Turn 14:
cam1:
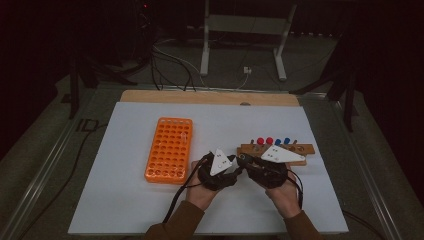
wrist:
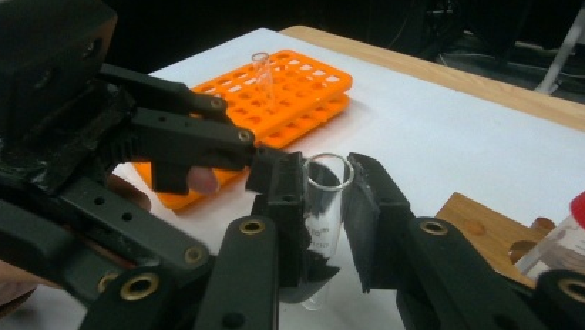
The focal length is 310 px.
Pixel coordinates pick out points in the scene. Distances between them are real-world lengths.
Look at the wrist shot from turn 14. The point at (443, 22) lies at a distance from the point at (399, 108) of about 164.4 centimetres.
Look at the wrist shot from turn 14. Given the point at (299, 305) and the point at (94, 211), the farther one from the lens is the point at (299, 305).
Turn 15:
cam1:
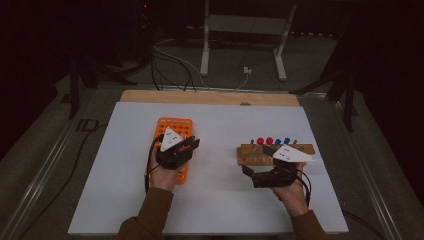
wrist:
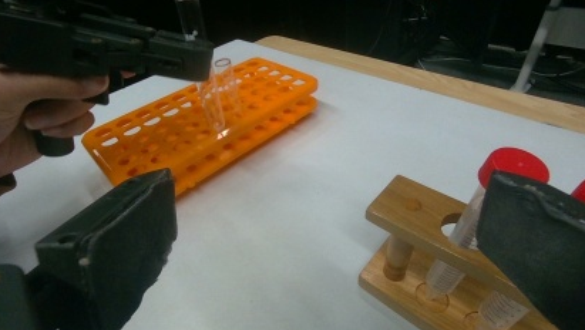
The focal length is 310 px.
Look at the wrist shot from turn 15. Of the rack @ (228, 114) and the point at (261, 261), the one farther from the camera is the rack @ (228, 114).
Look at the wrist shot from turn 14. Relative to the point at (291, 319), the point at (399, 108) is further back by 16.9 centimetres.
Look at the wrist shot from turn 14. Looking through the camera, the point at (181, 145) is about 12.5 centimetres away.
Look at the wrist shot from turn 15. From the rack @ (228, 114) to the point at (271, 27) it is 142.8 centimetres.
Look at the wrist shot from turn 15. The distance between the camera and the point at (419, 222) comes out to 15.5 centimetres.
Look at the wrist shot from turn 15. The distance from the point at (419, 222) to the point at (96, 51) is 20.1 centimetres.
